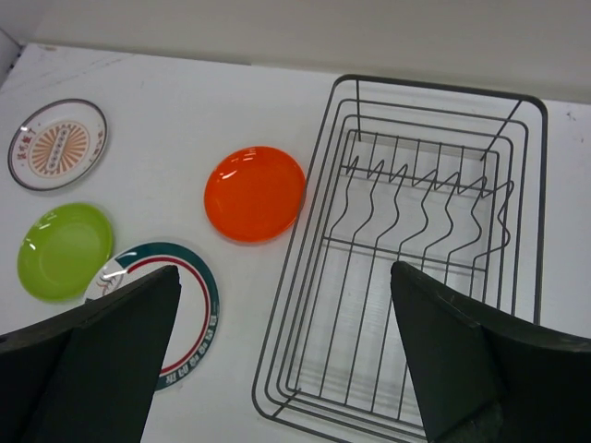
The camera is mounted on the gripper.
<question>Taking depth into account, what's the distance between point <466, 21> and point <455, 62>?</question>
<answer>7.0 cm</answer>
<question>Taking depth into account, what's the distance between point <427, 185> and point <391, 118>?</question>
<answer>12.3 cm</answer>
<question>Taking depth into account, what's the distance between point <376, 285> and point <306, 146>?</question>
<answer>23.6 cm</answer>
